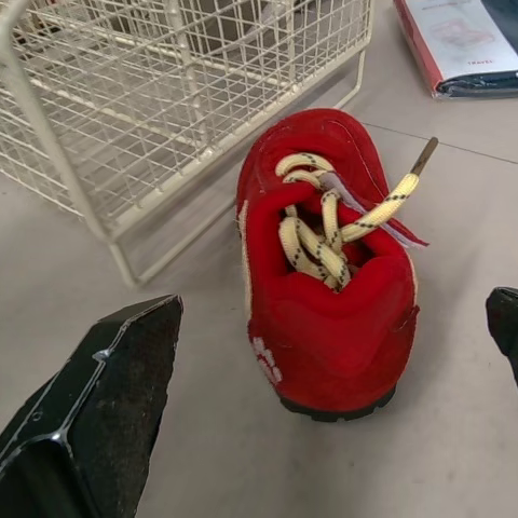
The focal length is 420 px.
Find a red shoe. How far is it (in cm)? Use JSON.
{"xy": [331, 296], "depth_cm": 11.4}
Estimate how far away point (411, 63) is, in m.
0.323
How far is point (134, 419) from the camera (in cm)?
7.3
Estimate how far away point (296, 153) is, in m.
0.157
